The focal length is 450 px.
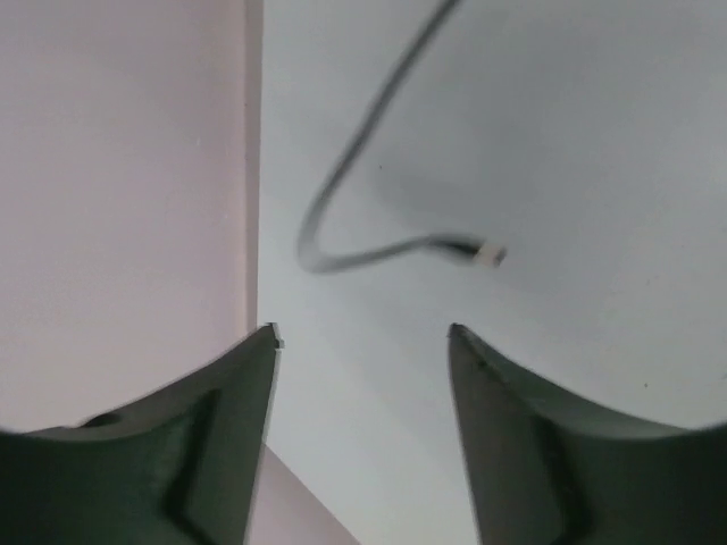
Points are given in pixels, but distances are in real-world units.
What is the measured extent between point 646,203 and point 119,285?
14.19 inches

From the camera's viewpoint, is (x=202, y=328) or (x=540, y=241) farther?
(x=202, y=328)

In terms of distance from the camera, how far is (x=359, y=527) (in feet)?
1.554

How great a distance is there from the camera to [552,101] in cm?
15.0

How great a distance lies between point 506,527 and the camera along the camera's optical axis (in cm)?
8.1

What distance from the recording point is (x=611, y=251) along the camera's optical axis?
0.526 feet

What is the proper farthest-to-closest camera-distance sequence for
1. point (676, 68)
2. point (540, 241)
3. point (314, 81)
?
1. point (314, 81)
2. point (540, 241)
3. point (676, 68)

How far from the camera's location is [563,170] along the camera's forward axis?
0.158m

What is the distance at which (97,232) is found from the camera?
320mm

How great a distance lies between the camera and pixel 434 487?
32.9 centimetres

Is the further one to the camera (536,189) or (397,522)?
(397,522)

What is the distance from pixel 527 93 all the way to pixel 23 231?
1.029 feet

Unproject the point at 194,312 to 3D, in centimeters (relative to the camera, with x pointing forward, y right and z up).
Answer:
(42.2, -16.5, -3.5)

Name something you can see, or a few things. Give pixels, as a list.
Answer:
- loose thin grey cable [310, 234]

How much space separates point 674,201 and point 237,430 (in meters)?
0.144

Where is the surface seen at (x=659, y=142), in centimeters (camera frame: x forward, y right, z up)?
(13.5, 9.0, 4.1)

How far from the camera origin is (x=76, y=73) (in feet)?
0.857

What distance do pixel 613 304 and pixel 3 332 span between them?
1.258 feet
